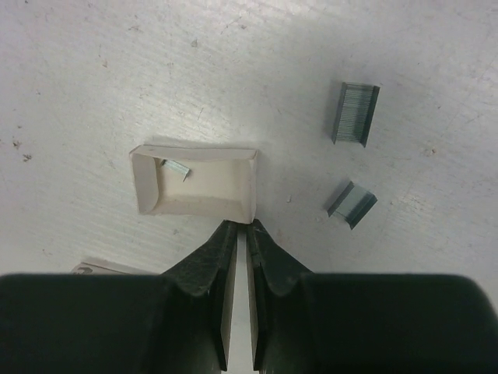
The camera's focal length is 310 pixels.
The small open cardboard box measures 3.2 cm across.
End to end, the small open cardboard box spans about 5.6 cm.
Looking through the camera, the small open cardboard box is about 14.6 cm away.
